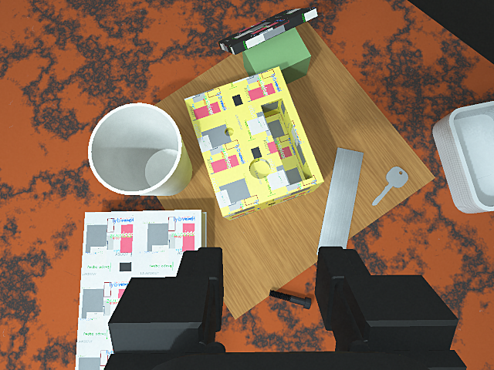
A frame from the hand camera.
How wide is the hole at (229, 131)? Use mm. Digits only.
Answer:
9
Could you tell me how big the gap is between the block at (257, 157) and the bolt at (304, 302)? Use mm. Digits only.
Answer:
89
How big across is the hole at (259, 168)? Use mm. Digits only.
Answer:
22
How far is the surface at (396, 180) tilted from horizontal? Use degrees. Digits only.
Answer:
0
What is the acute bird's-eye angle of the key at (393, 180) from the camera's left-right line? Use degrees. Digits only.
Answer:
47
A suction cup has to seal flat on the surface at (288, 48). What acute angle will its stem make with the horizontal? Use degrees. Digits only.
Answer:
90
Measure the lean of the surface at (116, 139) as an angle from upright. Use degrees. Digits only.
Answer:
7
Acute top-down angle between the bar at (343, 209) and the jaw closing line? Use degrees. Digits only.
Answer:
76
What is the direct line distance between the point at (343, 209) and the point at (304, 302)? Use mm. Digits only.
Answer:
115
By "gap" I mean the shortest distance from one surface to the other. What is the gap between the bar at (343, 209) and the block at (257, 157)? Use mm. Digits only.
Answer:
17
